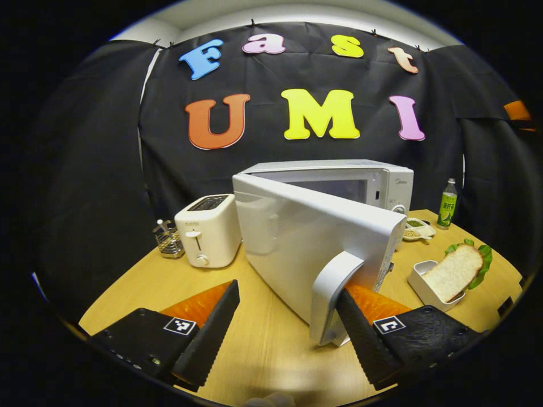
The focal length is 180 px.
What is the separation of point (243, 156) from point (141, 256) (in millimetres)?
739

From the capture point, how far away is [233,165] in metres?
0.767

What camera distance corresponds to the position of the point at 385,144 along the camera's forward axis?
0.692 m

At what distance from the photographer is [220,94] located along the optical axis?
0.684m

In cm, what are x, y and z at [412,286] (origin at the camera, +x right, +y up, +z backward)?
(29.1, -20.1, -25.4)

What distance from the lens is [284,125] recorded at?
0.734 meters

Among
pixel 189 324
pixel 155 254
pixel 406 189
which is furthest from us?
pixel 155 254

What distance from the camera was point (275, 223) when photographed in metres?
0.234

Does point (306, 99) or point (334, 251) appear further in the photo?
point (306, 99)

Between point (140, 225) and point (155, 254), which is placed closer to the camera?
point (155, 254)

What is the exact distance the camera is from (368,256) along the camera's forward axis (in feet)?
0.368

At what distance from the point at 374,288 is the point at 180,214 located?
0.422 meters

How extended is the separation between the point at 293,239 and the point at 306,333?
0.196m

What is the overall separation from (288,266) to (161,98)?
1015 mm

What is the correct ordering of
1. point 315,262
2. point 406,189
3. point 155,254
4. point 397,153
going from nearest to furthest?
point 315,262
point 406,189
point 155,254
point 397,153

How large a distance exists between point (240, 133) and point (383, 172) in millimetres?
619

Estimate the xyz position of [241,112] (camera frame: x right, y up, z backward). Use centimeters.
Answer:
(-14.7, 46.3, -71.5)

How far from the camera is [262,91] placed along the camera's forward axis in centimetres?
69.0

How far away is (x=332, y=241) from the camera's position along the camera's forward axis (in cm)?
14.4

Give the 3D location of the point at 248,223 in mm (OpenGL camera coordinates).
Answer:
(-46, -44, -344)

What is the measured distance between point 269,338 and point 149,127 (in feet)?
3.323

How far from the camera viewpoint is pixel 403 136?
0.650 meters

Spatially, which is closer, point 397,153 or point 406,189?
point 406,189
